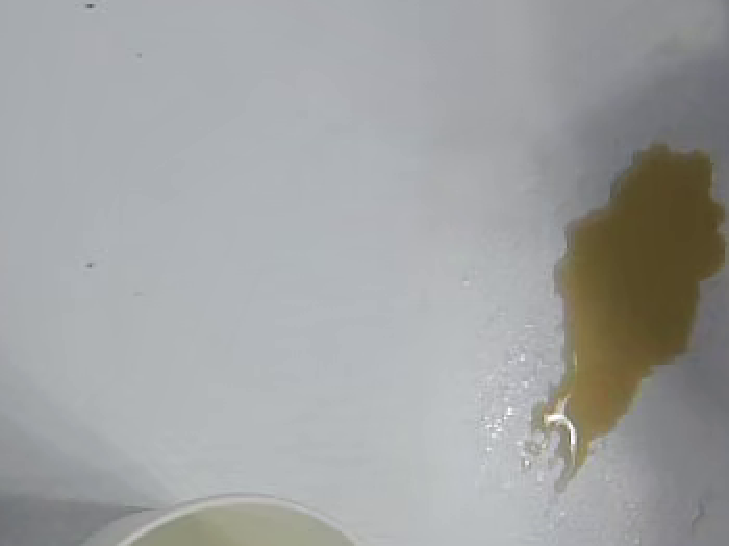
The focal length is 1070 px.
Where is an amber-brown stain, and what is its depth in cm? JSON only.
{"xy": [642, 255], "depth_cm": 33.5}
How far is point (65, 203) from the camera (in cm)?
26.0
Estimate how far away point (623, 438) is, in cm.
33.4
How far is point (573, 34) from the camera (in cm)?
32.3
